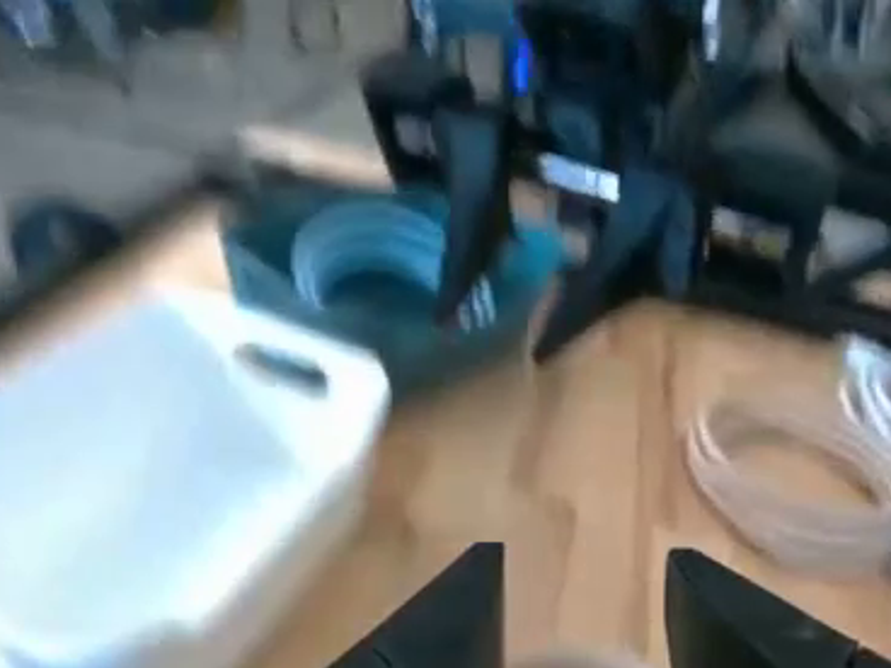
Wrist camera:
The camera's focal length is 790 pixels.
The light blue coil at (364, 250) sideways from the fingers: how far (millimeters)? left by 108 mm
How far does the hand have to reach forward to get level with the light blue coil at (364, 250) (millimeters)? 413 mm
